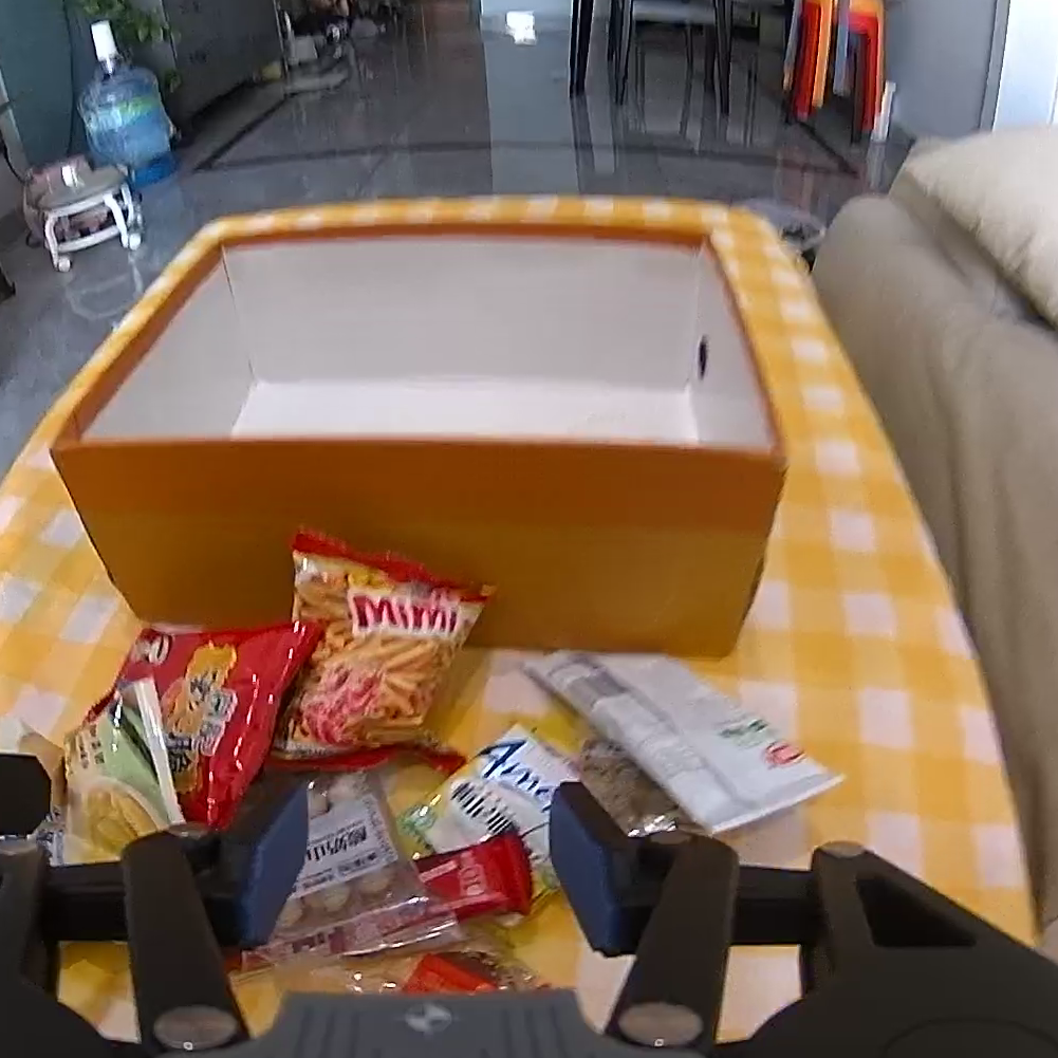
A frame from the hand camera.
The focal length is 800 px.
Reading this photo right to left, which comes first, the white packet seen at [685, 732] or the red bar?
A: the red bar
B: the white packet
B
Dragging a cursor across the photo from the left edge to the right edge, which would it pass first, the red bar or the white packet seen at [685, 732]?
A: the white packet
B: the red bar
B
